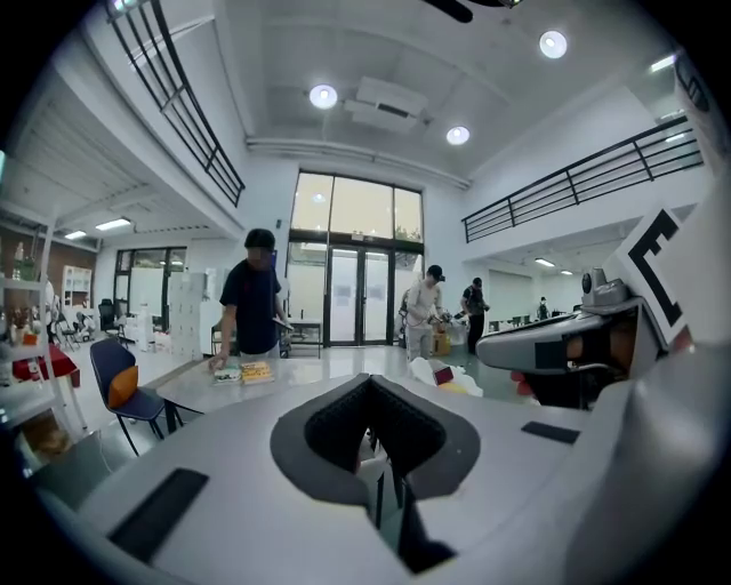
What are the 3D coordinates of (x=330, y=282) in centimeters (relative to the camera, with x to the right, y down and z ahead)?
(-90.7, -17.5, 406.0)

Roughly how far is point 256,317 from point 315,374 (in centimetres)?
60.3

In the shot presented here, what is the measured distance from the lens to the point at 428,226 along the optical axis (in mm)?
4501

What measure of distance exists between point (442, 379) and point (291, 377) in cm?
174.0

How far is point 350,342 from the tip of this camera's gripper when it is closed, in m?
4.236

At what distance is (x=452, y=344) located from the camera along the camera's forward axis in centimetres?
430.3

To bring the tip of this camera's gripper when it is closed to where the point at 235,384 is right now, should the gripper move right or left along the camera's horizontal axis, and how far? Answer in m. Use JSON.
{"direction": "left", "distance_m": 0.660}

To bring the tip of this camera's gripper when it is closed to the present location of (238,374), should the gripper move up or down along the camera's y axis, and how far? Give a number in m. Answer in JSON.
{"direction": "down", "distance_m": 0.410}

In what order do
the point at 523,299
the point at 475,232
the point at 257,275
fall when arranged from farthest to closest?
the point at 523,299
the point at 475,232
the point at 257,275

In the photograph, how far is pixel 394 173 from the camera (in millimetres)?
4251

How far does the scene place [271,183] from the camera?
3.349 metres

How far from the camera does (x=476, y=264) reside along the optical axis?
488.8 centimetres

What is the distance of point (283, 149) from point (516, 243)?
591.9 cm

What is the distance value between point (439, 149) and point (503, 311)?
566.6 cm

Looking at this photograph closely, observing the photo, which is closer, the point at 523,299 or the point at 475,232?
the point at 475,232

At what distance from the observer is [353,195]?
4.264 meters

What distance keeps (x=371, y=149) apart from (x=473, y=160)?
3.127 meters

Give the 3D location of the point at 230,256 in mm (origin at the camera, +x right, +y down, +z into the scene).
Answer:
(-2946, -716, 3063)

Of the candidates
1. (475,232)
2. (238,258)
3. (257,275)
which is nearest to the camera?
(257,275)

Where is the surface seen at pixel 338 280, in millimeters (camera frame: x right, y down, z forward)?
(-725, -233, 4126)

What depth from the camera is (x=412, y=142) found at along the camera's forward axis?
12.801 feet

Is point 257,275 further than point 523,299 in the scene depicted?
No

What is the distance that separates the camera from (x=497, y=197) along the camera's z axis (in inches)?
143.45

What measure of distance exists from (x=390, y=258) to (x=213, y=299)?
13.583 feet

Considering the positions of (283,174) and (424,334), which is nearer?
(424,334)

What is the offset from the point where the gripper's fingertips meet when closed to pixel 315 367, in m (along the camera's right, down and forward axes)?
(-0.353, 0.454, 0.938)

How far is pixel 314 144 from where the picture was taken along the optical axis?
3272 mm
